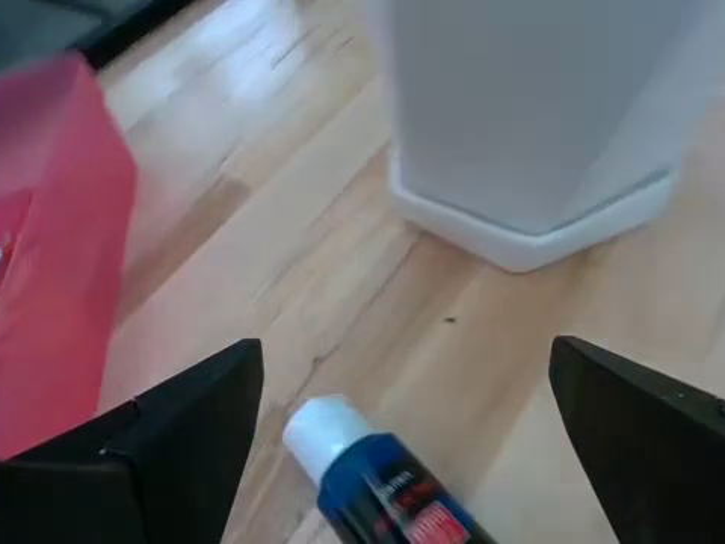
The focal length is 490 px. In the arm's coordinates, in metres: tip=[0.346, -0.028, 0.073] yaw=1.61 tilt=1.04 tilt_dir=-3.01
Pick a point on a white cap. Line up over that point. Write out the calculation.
White cap: at (322, 426)
Spot straight below the gripper: (438, 474)
Gap right in the picture ≈ -0.035 m
Gap up in the picture ≈ 0.008 m
Picture right, in the arm's axes = (cos(yaw), sin(yaw)) = (cos(1.61), sin(1.61)) = (-0.039, 0.999)
Picture up, in the arm's axes = (-sin(yaw), cos(yaw)) = (-0.999, -0.039)
Move = gap right * picture right + gap up * picture up = -0.035 * (-0.039, 0.999) + 0.008 * (-0.999, -0.039) = (-0.007, -0.035) m
New position = tip + move = (0.346, -0.028) + (-0.007, -0.035) = (0.339, -0.063) m
Distance to move = sqrt((-0.007)^2 + (-0.035)^2) = 0.036 m
Lined up already (within 0.02 m)? 0.036 >= 0.02, so no
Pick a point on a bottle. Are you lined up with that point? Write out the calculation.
Bottle: at (379, 487)
Spot straight below the gripper: (438, 474)
Gap right in the picture ≈ -0.015 m
Gap up in the picture ≈ -0.012 m
Picture right, in the arm's axes = (cos(yaw), sin(yaw)) = (cos(1.61), sin(1.61)) = (-0.039, 0.999)
Picture up, in the arm's axes = (-sin(yaw), cos(yaw)) = (-0.999, -0.039)
Move = gap right * picture right + gap up * picture up = -0.015 * (-0.039, 0.999) + (-0.012) * (-0.999, -0.039) = (0.013, -0.015) m
New position = tip + move = (0.346, -0.028) + (0.013, -0.015) = (0.359, -0.043) m
Distance to move = sqrt(0.013^2 + (-0.015)^2) = 0.01985 m
Lined up (within 0.02 m)? 0.01985 < 0.02, so yes
